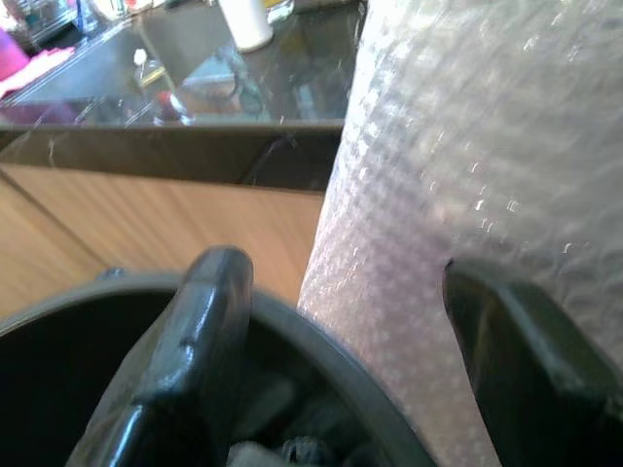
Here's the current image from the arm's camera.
From the lens, pixel 494,137 is about four inches away.
Pixel 546,170 sits four inches from the camera.
The distance from the camera to pixel 557,118 is three inches.
Of pixel 174,334 and pixel 482,246, the one nearer the lens is pixel 174,334.
The straight-line distance between pixel 546,170 and pixel 174,334 is four inches.
The distance from pixel 482,246 to pixel 494,137 is one inch.
Along the camera's viewing axis, pixel 501,446 is three inches out.
The 3D distance between pixel 501,446 and pixel 529,333 comes to one inch.
